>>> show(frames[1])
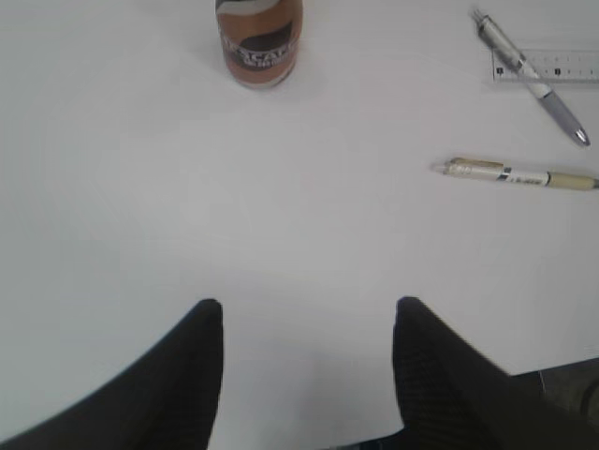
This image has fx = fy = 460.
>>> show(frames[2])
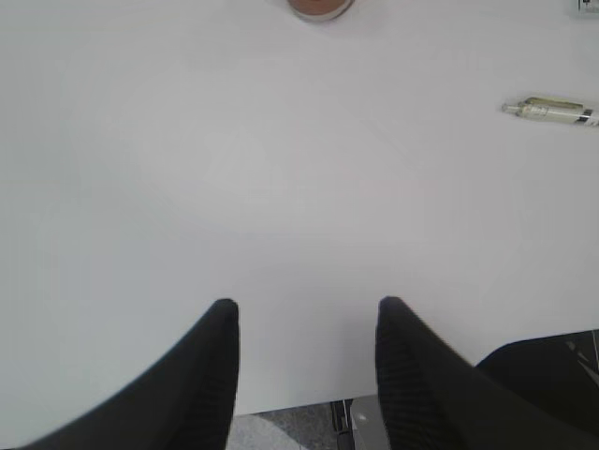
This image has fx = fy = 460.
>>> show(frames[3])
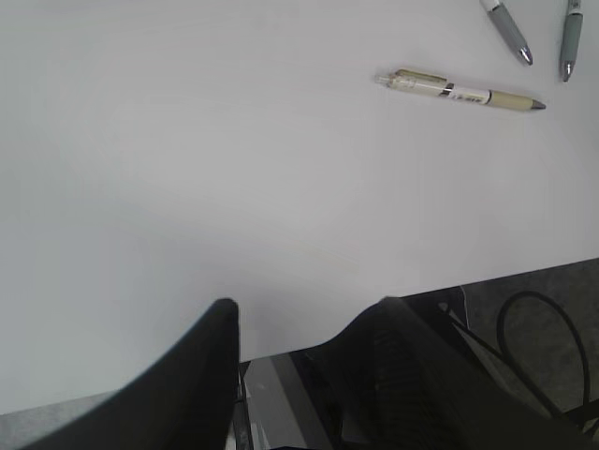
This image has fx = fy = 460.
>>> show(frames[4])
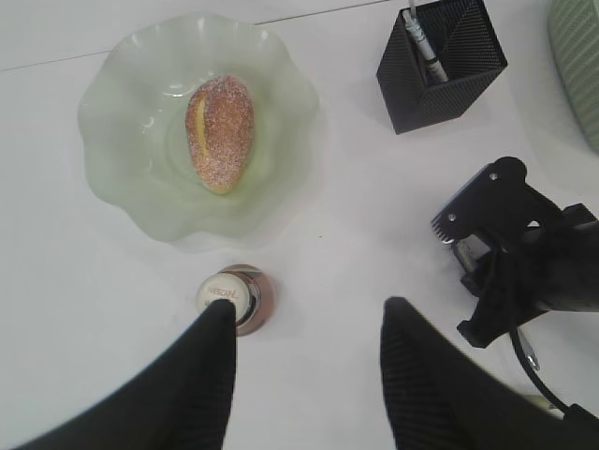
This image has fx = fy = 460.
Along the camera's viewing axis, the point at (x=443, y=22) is 427 mm out.
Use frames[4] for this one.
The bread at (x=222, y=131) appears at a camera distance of 410 mm.
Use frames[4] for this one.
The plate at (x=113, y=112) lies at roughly 442 mm from the camera.
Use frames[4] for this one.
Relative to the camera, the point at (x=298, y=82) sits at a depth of 436 mm.
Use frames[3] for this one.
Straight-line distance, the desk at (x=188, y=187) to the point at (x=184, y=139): 35 mm.
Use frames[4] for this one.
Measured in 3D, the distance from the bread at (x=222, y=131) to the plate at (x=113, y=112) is 116 mm.
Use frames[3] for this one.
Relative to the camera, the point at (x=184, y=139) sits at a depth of 334 mm.
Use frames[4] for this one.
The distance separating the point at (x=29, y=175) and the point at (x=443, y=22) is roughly 430 mm.
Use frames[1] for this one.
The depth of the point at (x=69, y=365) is 340 mm.
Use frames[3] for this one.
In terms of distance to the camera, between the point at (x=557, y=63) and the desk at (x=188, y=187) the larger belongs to the point at (x=557, y=63).
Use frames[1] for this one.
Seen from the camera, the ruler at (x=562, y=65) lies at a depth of 390 mm.
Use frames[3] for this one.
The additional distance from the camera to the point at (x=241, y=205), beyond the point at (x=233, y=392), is 232 mm.
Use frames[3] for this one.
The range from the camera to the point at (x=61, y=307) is 321 mm.
